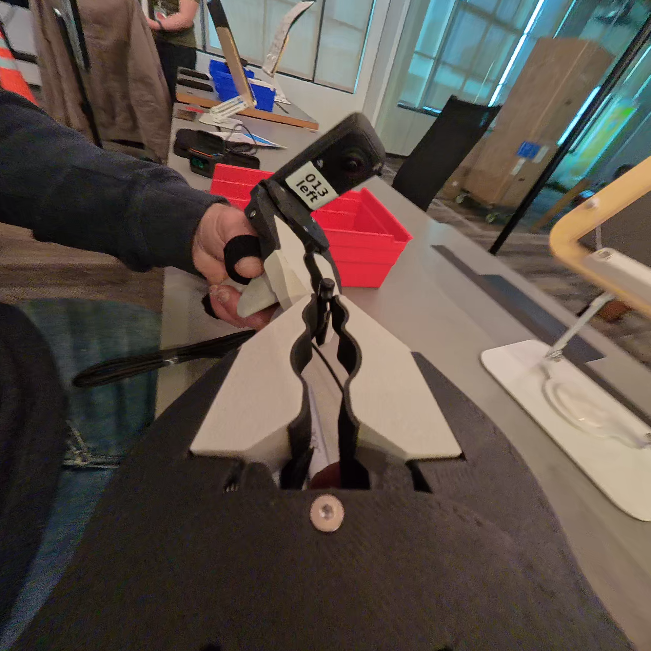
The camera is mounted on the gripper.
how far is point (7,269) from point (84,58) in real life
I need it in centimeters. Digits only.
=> 96
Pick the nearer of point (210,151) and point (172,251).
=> point (172,251)
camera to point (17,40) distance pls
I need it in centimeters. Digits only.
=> 249
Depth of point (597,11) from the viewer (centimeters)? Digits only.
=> 397
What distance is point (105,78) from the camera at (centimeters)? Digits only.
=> 146
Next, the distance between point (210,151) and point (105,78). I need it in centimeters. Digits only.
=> 143
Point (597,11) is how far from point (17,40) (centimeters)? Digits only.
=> 718
